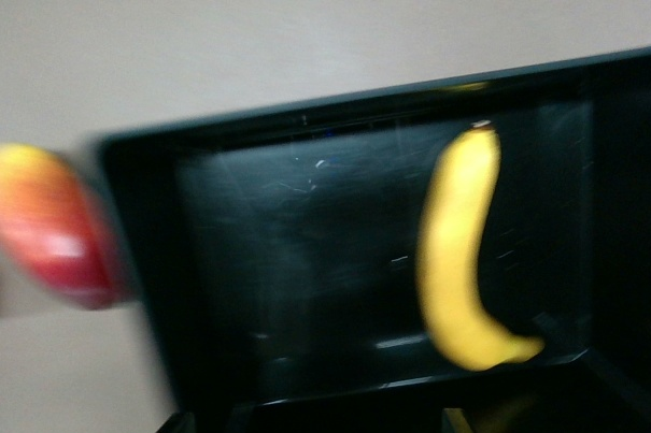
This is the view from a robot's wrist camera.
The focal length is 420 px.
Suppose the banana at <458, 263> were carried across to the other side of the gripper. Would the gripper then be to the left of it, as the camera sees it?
no
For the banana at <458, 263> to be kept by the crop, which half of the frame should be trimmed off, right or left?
left
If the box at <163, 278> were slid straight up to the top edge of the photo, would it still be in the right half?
no
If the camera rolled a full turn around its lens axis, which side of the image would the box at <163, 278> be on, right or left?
left
